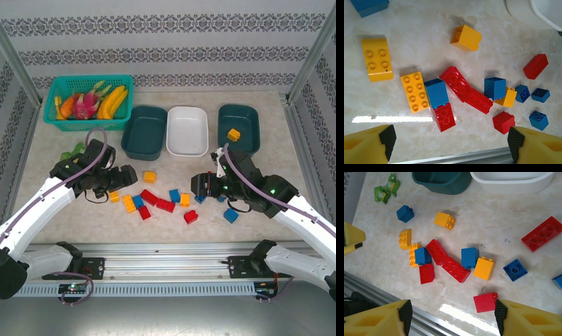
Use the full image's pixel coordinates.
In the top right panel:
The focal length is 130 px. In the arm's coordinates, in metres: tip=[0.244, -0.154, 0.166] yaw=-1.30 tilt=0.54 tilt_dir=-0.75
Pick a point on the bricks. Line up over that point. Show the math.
Bricks: pixel (445, 117)
Where the gripper would land: (412, 90)
Gap right in the picture ≈ 0.056 m
Gap up in the picture ≈ -0.054 m
Picture right, in the arm's axes = (cos(yaw), sin(yaw)) = (cos(-1.30), sin(-1.30)) = (0.267, -0.964)
Picture up, in the arm's axes = (-sin(yaw), cos(yaw)) = (0.964, 0.267)
Move = gap right × picture right + gap up × picture up = 0.056 × (0.267, -0.964) + (-0.054) × (0.964, 0.267) = (-0.037, -0.068) m
New position = tip + move = (0.244, -0.154) + (-0.037, -0.068) = (0.207, -0.222) m
Distance to move = √((-0.037)² + (-0.068)²) = 0.077 m
Lined up already (within 0.02 m)? 0.077 ≥ 0.02, so no
